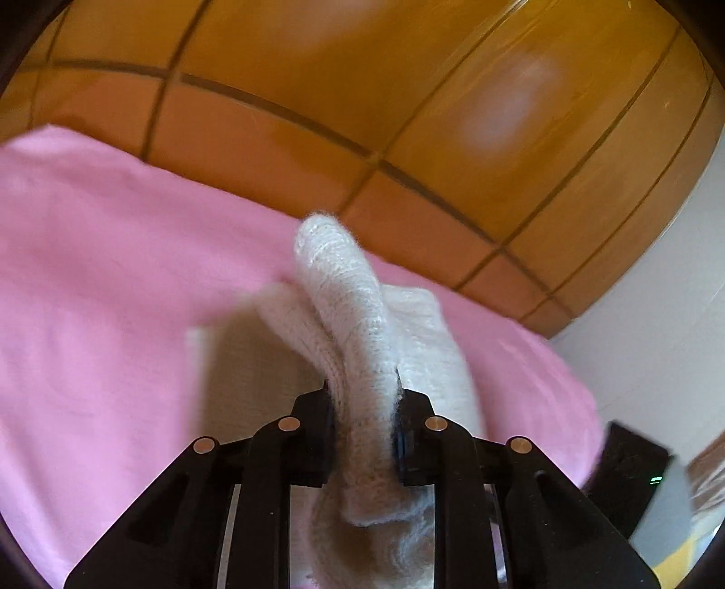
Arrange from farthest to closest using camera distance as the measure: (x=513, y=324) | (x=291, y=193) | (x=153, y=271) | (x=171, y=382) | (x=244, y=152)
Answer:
(x=513, y=324)
(x=291, y=193)
(x=244, y=152)
(x=153, y=271)
(x=171, y=382)

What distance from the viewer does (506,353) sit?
60.7 centimetres

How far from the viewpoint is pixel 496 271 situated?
0.664 metres

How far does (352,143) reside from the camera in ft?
1.293

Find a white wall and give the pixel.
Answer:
[657,326]

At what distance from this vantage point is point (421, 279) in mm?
629

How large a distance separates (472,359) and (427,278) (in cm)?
23.5

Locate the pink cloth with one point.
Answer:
(100, 281)

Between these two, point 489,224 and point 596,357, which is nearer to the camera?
point 489,224

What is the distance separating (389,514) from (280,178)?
460 mm

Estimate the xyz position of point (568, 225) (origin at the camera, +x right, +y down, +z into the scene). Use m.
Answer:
(0.552, -0.200, 0.567)

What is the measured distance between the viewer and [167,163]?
0.343 meters

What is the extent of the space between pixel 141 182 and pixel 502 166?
63.0 cm

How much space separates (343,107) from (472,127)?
222 millimetres

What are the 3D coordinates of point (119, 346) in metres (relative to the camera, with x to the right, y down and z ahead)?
(-0.209, 0.039, 0.176)

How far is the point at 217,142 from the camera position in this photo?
34.5 centimetres

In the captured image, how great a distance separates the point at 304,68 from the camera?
287 mm

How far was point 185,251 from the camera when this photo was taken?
28.7 centimetres

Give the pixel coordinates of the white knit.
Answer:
(345, 290)

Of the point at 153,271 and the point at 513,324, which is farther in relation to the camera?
the point at 513,324
